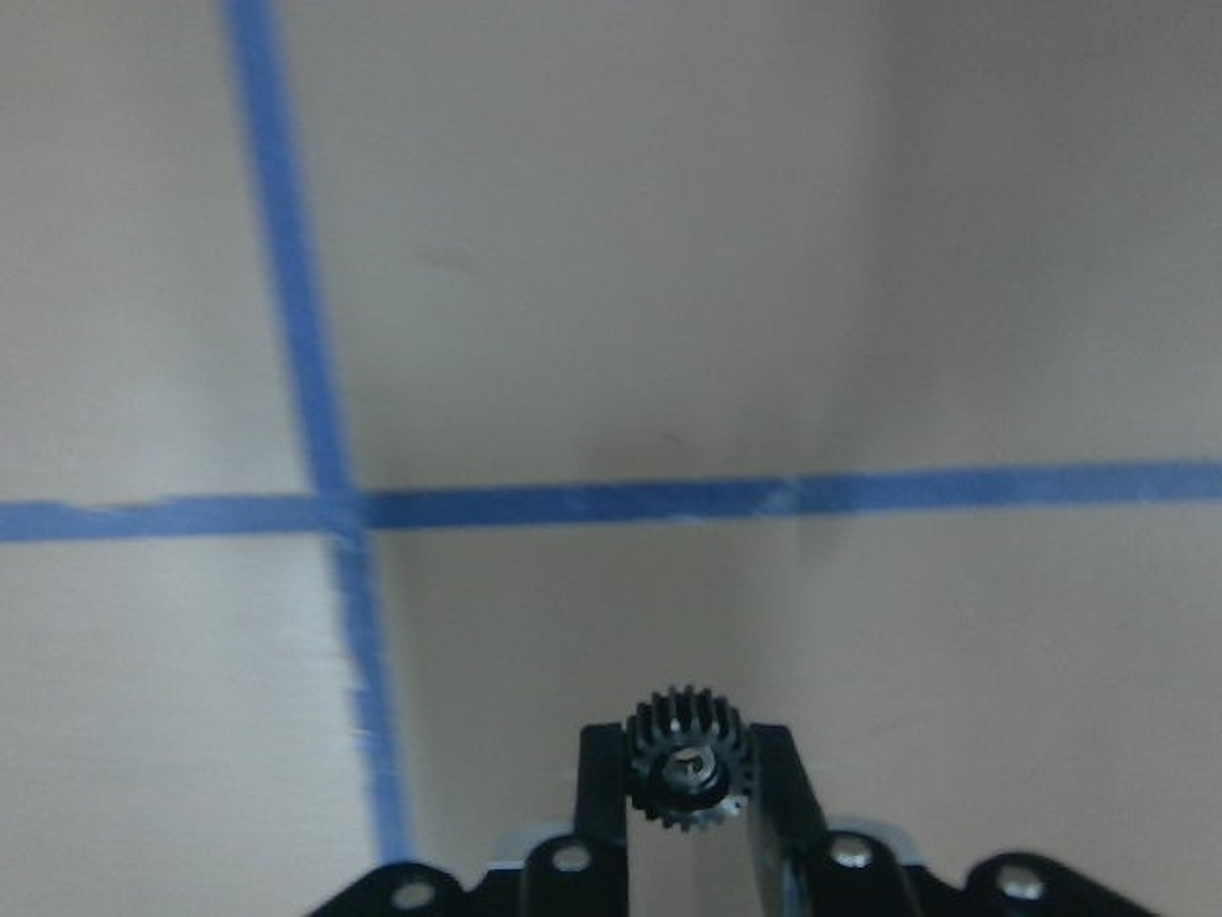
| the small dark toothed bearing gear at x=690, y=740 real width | 1.9 cm. |
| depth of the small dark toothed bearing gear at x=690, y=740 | 14.6 cm. |
